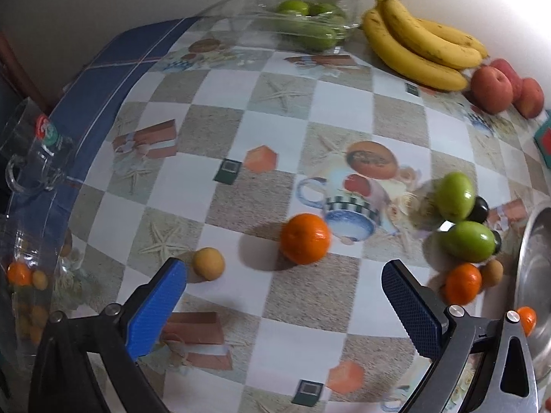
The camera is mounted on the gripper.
[request] Real dimensions only: which is smaller, the loose tangerine or the small tan round fruit at (209, 263)?
[reply] small tan round fruit
[request] I need the loose tangerine at the small tan round fruit at (209, 263). Do I move it left or right in the picture?
[reply] left
